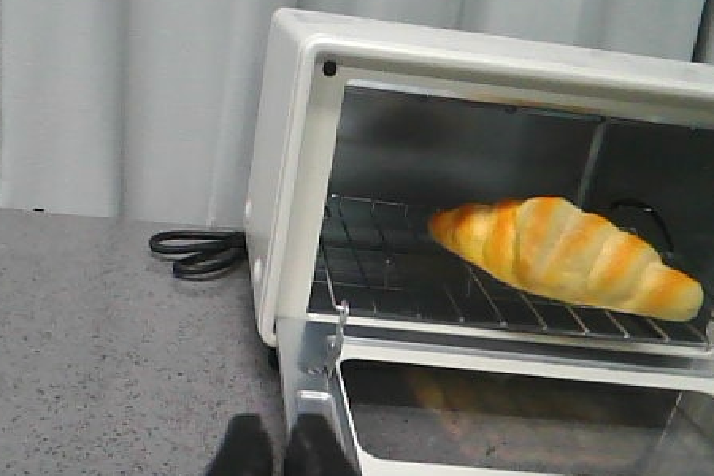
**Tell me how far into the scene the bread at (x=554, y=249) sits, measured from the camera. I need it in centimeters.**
43.5

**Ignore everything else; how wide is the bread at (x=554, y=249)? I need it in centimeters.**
5.2

